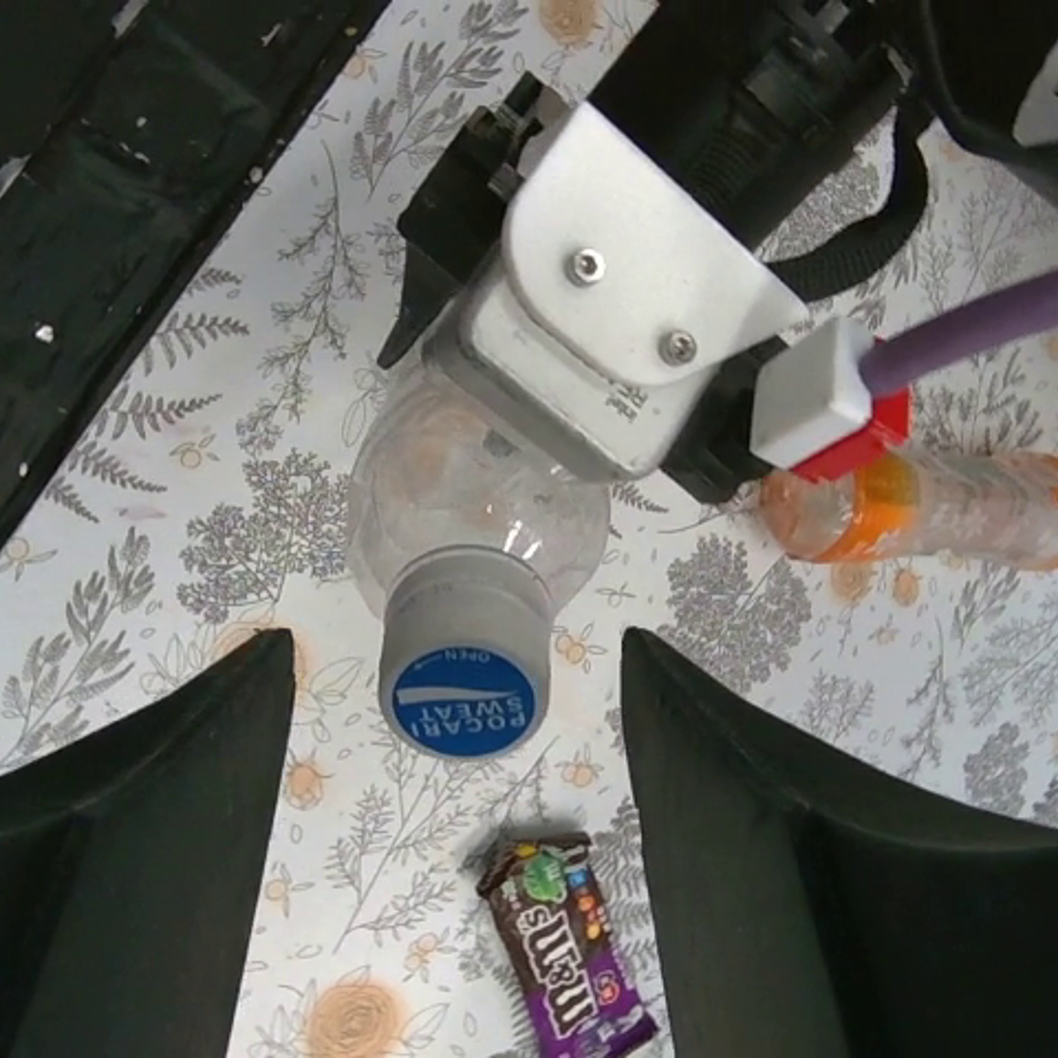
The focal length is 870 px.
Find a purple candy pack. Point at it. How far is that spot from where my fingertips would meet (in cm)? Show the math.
Where the fingertips would meet: pixel (455, 650), depth ≈ 14.9 cm
Purple candy pack: pixel (538, 887), depth ≈ 39.5 cm
Ahead = object depth − fingertip depth = 39.5 − 14.9 = 24.6 cm
Right of the fingertips ≈ 3.6 cm
Down from the fingertips ≈ 14.0 cm
Total distance = √(ahead² + right² + down²) = √(24.6² + 3.6² + 14.0²) = 28.5 cm
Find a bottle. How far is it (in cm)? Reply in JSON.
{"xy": [1023, 508], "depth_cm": 40.5}
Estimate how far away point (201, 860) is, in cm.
9.6
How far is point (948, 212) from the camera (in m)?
0.460
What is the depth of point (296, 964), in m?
0.378
